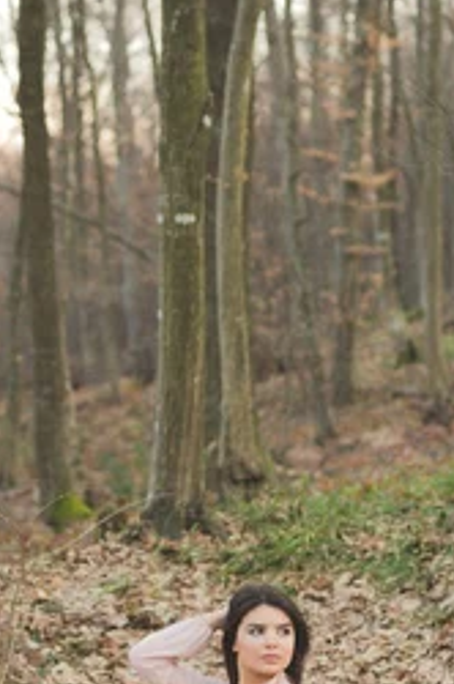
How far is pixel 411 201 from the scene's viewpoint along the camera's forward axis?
34.8 meters

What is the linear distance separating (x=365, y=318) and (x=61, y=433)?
1649 cm

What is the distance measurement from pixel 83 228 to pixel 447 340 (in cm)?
1344

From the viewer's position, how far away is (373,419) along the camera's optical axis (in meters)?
18.9

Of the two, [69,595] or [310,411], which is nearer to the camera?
[69,595]

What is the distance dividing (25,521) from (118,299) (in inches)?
742

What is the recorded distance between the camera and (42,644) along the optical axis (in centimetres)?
954

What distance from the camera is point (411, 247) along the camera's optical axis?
123ft

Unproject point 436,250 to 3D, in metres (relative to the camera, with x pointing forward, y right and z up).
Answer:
(18.68, 2.78, 1.22)

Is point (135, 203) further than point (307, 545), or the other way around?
point (135, 203)

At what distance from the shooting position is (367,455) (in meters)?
16.4

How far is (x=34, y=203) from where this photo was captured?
14156 mm

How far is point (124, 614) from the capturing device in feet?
33.5

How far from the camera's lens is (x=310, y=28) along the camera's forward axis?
28181 millimetres

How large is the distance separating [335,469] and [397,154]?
13895mm

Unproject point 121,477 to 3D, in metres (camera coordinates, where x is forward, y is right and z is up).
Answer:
(17.48, -1.30, -1.68)

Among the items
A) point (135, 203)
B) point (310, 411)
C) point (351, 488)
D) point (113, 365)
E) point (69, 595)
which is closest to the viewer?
point (69, 595)

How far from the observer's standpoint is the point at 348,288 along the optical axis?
68.7ft

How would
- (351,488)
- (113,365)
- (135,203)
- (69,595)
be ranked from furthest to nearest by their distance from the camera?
(135,203) > (113,365) > (351,488) > (69,595)

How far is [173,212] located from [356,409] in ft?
30.4

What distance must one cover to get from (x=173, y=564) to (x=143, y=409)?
45.9 feet

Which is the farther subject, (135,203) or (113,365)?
(135,203)

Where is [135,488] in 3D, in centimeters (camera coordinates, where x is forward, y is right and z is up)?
(1648, -107, -171)
